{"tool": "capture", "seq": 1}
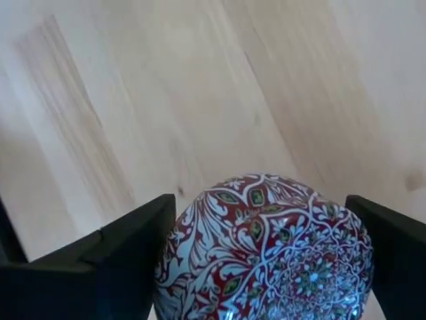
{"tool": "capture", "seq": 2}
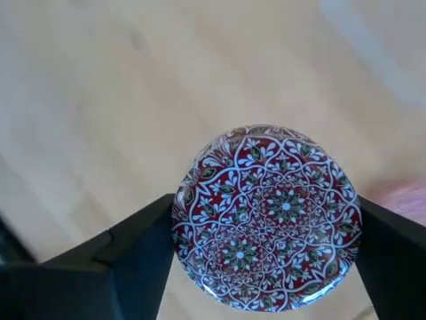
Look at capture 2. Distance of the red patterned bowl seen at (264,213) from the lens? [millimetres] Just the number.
87

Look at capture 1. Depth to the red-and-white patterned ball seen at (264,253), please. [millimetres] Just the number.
69

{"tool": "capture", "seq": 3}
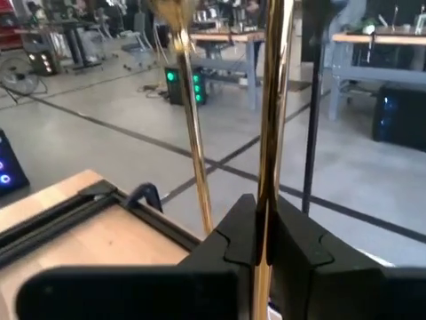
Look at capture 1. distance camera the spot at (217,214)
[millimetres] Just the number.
76

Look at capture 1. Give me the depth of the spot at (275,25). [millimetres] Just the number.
143

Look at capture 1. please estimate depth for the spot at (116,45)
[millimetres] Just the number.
169

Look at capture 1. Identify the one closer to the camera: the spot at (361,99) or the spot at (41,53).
spot at (361,99)

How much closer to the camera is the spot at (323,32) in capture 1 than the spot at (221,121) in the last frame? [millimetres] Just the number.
3112

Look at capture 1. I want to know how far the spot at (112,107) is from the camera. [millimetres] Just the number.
173

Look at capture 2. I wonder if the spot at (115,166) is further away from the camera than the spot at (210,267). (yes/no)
Yes.

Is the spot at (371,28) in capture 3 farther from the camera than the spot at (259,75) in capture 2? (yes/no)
Yes.

